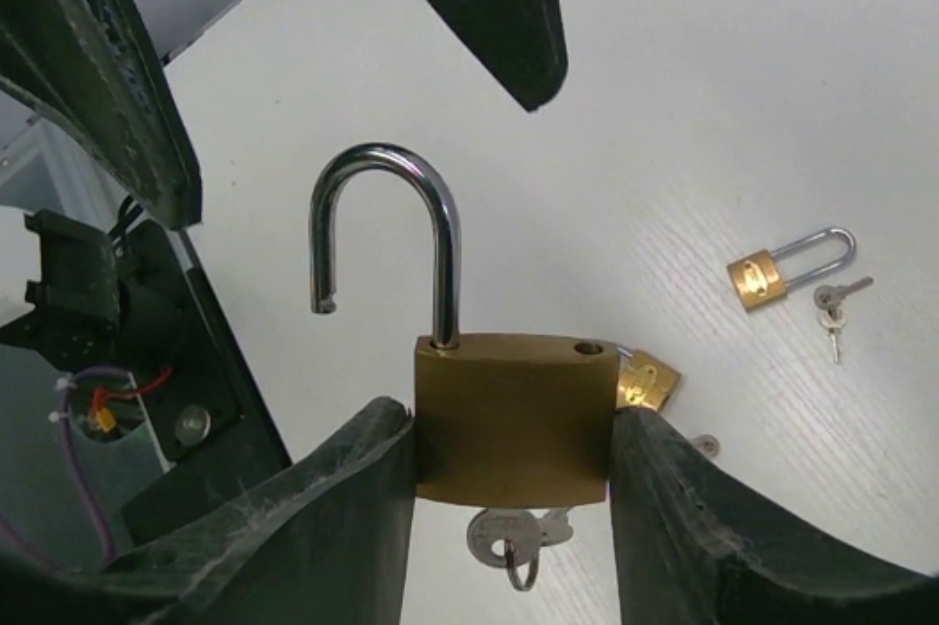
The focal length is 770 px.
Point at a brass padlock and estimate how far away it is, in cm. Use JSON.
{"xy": [514, 389], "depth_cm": 13.8}
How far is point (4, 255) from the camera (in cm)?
44.4
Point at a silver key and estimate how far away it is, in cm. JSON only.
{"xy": [503, 527], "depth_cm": 16.3}
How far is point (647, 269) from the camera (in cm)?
49.1
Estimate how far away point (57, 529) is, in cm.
59.4
